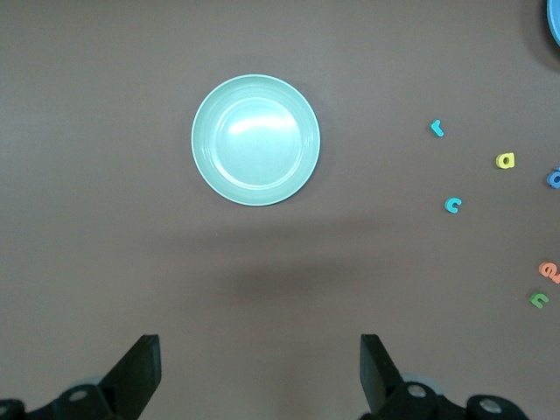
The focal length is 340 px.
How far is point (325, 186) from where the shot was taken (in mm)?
554

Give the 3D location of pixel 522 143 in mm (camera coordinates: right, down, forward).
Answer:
(388, -114, 542)

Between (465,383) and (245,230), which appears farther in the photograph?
(465,383)

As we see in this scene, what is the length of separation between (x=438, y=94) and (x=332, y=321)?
414 millimetres

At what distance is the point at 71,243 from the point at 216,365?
1.076 ft

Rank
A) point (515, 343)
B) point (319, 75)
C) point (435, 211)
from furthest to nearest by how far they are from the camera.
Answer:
point (515, 343), point (435, 211), point (319, 75)

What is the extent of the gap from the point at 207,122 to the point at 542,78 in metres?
0.528

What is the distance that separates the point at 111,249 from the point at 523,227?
0.696 meters

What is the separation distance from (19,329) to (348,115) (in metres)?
0.678

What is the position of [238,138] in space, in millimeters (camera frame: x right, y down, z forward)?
(-70, -119, 537)

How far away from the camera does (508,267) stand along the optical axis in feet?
1.890

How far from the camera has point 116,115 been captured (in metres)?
0.536

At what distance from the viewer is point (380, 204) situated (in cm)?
55.9

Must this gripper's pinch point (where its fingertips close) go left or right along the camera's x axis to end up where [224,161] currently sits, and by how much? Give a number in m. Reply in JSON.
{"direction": "left", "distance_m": 0.083}

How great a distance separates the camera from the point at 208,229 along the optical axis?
22.28 inches

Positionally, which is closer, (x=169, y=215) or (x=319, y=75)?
(x=319, y=75)

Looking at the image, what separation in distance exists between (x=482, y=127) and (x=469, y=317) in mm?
324

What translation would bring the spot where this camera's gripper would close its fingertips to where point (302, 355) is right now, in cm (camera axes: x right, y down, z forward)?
(4.5, 19.0, 43.8)

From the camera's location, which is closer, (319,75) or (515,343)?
(319,75)

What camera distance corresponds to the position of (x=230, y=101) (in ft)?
1.723

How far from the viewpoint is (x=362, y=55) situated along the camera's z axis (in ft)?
1.711

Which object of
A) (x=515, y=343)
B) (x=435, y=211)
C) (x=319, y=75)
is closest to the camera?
(x=319, y=75)

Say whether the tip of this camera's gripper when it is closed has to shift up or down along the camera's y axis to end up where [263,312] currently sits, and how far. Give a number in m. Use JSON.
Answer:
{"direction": "down", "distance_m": 0.110}

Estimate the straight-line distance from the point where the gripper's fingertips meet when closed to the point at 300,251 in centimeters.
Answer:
40.9

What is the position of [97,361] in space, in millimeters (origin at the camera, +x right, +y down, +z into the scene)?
(-334, 267, 606)

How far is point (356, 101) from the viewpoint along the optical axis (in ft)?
1.748

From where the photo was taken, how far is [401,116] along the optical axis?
536mm
